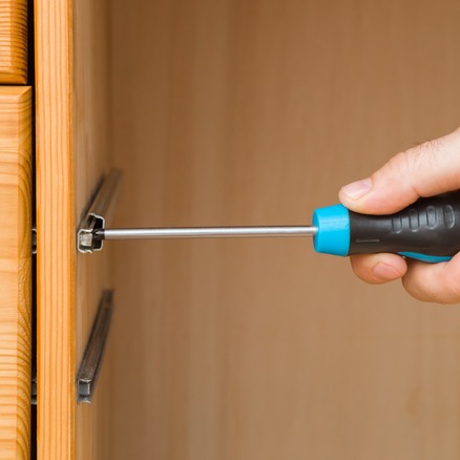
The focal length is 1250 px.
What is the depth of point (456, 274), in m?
0.602
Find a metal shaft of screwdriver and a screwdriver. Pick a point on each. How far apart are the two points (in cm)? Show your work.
Metal shaft of screwdriver: at (204, 232), depth ≈ 56.3 cm
Screwdriver: at (372, 231), depth ≈ 57.1 cm
Offset in the image plane ≈ 7.6 cm
Depth offset = 57.1 - 56.3 = 0.8 cm
Distance = sqrt(offset in the image plane^2 + depth offset^2) = sqrt(7.6^2 + 0.8^2) = 7.6 cm
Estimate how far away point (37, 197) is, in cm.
50.5
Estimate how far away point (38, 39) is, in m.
0.501
